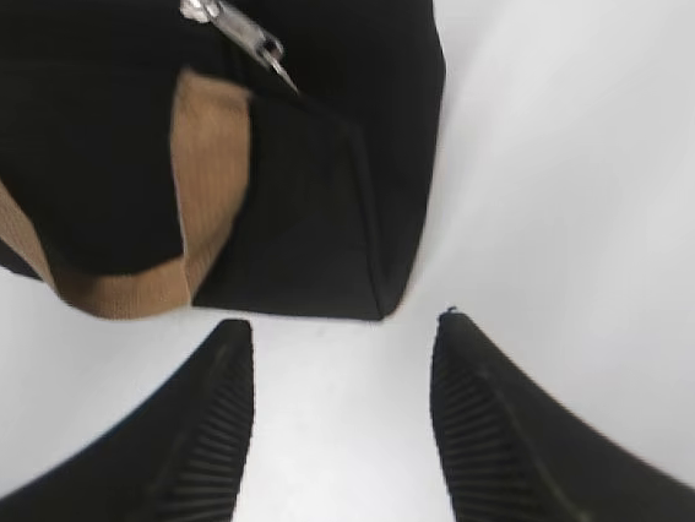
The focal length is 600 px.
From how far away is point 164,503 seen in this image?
0.213 feet

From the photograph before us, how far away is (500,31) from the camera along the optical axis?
354mm

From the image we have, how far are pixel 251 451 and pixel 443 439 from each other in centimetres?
24.4

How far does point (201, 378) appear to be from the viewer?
93 millimetres

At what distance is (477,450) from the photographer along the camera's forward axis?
0.092 m

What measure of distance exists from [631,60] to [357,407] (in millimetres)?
249

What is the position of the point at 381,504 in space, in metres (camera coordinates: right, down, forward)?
(0.018, 0.128, 0.322)

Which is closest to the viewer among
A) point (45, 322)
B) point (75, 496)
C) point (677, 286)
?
point (75, 496)

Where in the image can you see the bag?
(324,202)

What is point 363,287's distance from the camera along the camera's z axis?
0.301 m

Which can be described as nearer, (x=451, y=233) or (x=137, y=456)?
(x=137, y=456)

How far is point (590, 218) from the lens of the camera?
0.329m

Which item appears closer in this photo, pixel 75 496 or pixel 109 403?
pixel 75 496

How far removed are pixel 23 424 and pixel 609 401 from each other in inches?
12.85

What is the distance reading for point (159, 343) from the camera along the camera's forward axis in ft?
1.155

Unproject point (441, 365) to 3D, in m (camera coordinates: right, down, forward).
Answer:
(0.017, 0.019, 0.111)

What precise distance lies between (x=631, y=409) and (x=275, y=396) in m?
0.187

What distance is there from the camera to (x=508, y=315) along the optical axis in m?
0.327
